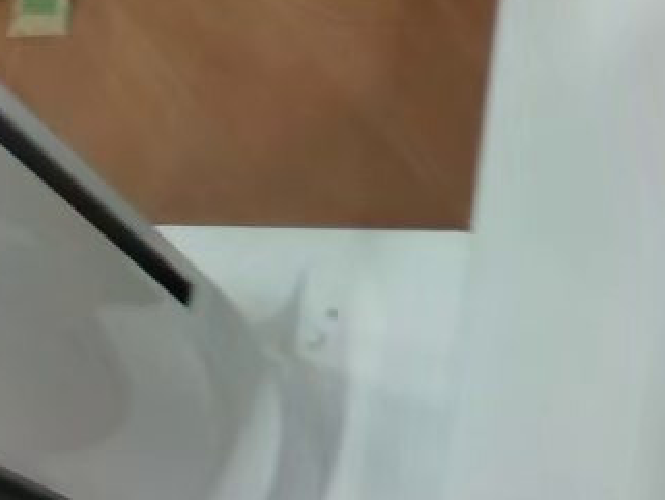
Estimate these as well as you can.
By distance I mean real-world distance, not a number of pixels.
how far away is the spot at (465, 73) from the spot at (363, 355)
0.42 m

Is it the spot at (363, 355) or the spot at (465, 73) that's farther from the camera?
the spot at (465, 73)

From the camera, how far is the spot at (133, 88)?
1.32 m

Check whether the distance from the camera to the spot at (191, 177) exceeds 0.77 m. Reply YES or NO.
YES

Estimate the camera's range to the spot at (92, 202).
0.64 m

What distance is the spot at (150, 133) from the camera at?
1.29 m

